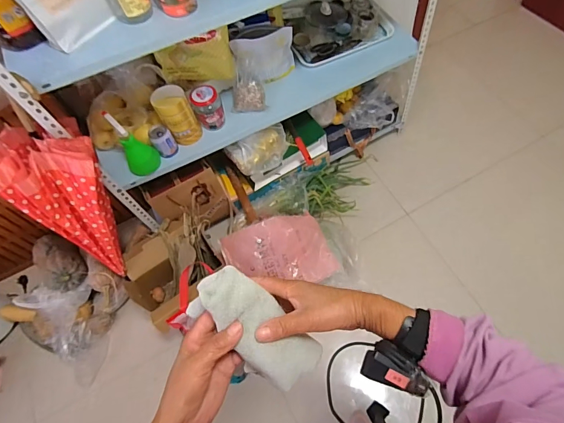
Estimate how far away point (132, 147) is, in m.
1.056
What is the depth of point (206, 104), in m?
1.154
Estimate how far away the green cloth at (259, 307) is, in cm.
40.3
